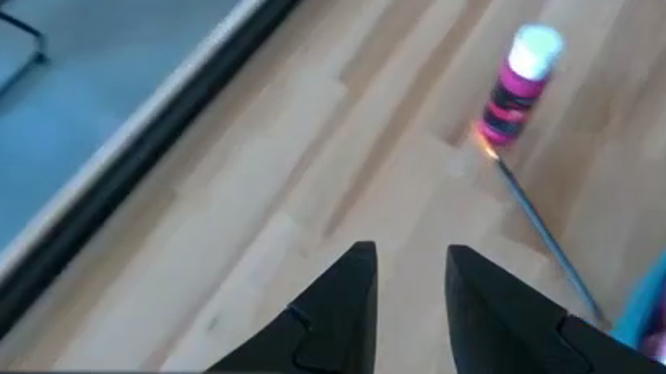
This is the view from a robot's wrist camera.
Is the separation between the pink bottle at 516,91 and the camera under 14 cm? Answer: no
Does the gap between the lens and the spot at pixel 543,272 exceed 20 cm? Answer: yes
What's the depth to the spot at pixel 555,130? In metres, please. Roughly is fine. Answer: about 0.40 m
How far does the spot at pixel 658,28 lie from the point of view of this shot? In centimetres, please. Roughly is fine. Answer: about 44 cm
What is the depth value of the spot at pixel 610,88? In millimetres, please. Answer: about 412 mm
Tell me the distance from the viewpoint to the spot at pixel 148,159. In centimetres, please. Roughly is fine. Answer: about 38 cm
